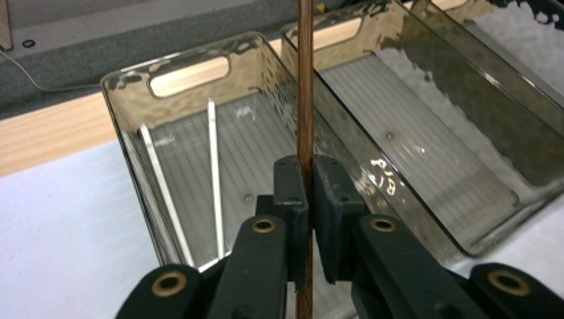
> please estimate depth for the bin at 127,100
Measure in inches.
10.9 in
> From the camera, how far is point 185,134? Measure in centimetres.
31.1 cm
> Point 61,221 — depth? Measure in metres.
0.258 m
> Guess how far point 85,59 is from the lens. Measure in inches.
50.6 in
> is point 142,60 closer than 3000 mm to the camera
Yes
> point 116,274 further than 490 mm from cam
No
